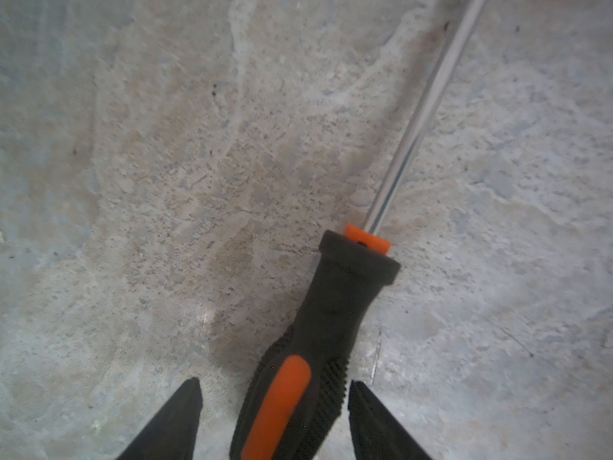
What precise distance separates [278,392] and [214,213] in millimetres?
60

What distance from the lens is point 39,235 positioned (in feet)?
0.293

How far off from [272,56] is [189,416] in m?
0.105

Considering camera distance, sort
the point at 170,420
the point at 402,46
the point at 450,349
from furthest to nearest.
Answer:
the point at 450,349
the point at 402,46
the point at 170,420

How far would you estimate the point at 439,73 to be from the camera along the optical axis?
0.086 meters

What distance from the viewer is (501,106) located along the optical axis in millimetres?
89

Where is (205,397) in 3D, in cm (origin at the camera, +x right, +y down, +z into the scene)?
(-4.4, 6.7, 10.5)

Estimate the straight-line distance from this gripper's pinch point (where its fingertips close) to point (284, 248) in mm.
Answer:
45

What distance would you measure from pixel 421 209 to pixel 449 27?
2.06 inches

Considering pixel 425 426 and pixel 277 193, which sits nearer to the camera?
pixel 277 193

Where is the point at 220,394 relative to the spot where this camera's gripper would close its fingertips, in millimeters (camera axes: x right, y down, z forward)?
(-27, 14, 11)

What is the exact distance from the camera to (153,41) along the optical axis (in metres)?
0.080

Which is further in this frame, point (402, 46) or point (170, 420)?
point (402, 46)

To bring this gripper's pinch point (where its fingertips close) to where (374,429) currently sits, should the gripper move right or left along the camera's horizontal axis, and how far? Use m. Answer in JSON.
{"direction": "right", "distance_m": 0.029}

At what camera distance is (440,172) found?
9.2 centimetres

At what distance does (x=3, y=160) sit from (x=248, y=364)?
11.7cm

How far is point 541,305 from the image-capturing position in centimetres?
10.3

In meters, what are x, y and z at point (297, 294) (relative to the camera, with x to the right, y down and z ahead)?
(-0.004, 0.023, 0.098)

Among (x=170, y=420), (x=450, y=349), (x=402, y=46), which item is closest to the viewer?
(x=170, y=420)

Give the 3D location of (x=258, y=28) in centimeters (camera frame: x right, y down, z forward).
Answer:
(-1.6, -6.0, 8.1)

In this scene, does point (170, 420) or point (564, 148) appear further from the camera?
point (564, 148)

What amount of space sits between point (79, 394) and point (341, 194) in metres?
0.138

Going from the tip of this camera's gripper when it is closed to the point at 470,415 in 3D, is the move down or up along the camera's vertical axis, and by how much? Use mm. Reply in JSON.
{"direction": "down", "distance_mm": 19}

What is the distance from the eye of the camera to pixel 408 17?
0.083m

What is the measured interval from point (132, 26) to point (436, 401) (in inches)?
6.68

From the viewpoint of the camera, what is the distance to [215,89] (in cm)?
8.4

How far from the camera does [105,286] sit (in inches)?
3.72
